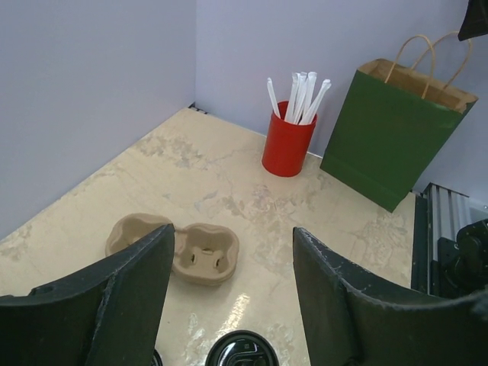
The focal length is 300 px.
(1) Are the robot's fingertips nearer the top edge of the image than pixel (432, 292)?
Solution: yes
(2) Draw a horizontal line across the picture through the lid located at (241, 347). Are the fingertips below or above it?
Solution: above
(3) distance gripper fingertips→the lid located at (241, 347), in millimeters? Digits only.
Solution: 264
